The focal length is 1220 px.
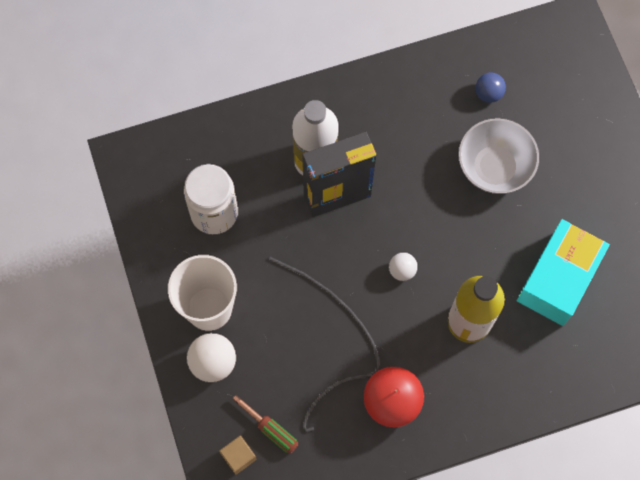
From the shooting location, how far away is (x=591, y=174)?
1812 mm

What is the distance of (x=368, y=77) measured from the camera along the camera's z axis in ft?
6.098

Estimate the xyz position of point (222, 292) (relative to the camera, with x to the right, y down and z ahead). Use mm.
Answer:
(-139, 75, 1749)

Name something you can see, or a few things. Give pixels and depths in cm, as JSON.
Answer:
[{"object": "ball", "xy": [211, 357], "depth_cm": 165.9}, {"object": "cup", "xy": [203, 291], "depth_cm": 175.1}]

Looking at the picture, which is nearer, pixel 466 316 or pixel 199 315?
pixel 466 316

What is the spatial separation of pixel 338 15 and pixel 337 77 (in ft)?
2.610

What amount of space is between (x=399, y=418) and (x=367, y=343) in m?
0.137

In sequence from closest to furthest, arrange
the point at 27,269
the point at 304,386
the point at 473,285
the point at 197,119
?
the point at 473,285
the point at 304,386
the point at 197,119
the point at 27,269

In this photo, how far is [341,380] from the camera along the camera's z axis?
171.2 centimetres

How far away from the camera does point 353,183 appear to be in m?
1.714

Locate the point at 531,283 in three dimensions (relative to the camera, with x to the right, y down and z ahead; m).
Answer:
(0.293, 0.060, 1.696)

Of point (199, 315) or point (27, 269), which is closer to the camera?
point (199, 315)

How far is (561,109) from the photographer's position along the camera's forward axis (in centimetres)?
184.4

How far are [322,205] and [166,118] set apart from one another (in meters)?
0.282

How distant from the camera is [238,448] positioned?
5.419 ft

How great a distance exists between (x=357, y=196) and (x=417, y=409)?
32.7cm

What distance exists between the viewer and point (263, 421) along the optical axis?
5.503ft

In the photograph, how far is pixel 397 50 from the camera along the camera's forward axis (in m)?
1.873
